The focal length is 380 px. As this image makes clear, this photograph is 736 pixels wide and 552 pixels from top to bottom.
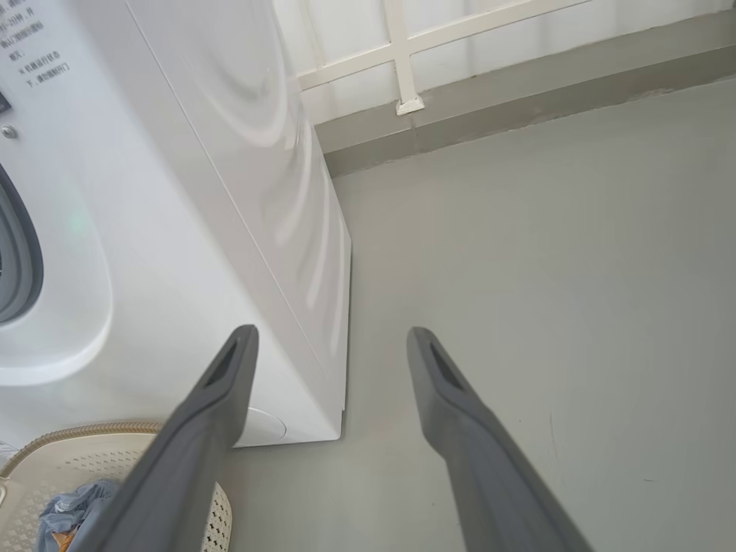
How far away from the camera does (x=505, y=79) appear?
0.974m

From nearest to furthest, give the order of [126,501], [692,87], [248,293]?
1. [126,501]
2. [248,293]
3. [692,87]

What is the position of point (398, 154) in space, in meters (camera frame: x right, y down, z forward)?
(0.072, -0.295, 0.937)

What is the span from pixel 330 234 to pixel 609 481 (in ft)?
1.415

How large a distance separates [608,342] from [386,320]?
0.278 metres

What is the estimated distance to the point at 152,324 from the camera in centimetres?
30.2

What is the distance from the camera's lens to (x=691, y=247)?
0.548 meters

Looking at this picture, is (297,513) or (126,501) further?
(297,513)

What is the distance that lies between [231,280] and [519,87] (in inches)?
35.73

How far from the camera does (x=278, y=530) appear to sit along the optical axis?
0.404 m

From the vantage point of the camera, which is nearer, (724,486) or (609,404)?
(724,486)

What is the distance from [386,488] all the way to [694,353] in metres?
0.365

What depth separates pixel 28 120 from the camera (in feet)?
0.651

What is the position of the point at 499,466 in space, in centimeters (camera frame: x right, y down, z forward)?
(2.3, 3.3, 6.9)

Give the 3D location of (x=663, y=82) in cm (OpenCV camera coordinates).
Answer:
(62.2, -40.9, 85.0)

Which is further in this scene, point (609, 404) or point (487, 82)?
point (487, 82)

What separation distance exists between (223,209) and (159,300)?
92 mm

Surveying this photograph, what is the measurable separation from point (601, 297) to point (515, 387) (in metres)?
0.176

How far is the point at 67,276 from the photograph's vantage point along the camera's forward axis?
0.941ft

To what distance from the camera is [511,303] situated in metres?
0.556

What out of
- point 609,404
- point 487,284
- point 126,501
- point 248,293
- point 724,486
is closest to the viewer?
point 126,501

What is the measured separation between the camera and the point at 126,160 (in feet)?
0.678

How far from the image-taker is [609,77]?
2.794 feet
